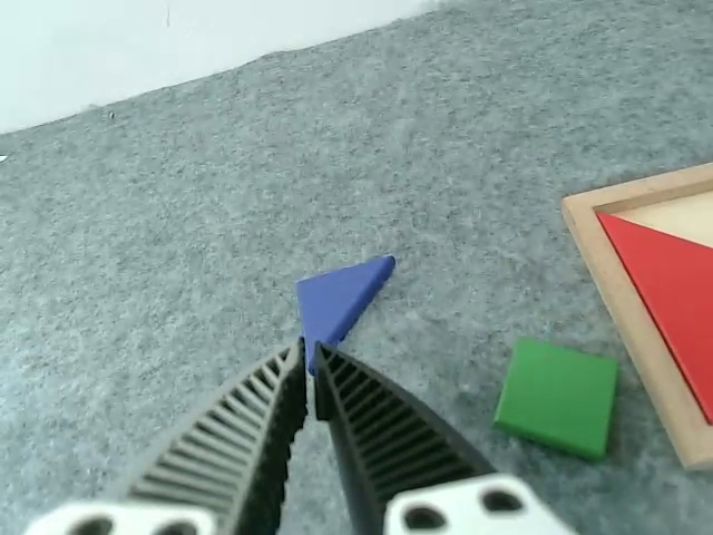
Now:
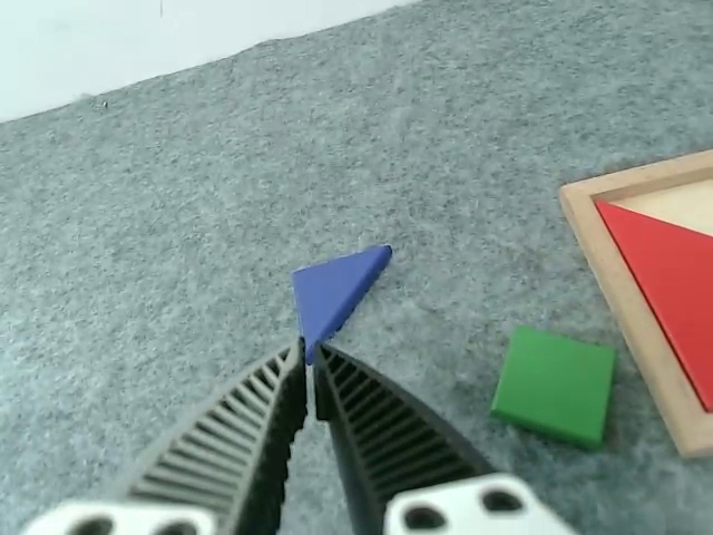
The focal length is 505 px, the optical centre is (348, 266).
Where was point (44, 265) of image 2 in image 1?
[49, 274]
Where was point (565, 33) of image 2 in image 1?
[567, 46]
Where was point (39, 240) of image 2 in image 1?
[45, 249]
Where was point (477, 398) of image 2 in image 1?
[480, 409]
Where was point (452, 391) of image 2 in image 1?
[455, 402]
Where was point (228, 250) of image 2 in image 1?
[233, 259]
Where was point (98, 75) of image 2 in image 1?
[105, 86]
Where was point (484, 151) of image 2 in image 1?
[486, 162]
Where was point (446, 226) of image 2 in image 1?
[449, 237]
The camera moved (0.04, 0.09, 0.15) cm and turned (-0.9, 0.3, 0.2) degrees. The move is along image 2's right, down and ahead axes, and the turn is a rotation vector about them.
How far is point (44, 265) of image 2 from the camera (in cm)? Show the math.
In image 1: (49, 274)
Lens distortion: small
Corrected for the turn = (49, 274) rotated by (0.9, -0.3, -0.2) degrees = (45, 267)
Disparity in y = 267 - 265 = 2 px, too small to triangulate
Depth by eye ~ 27.4 cm
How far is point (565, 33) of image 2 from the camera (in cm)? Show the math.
In image 1: (567, 46)
Lens distortion: small
Corrected for the turn = (567, 46) rotated by (0.9, -0.3, -0.2) degrees = (565, 36)
Disparity in y = 36 - 33 = 3 px, too small to triangulate
Depth by eye ~ 29.2 cm
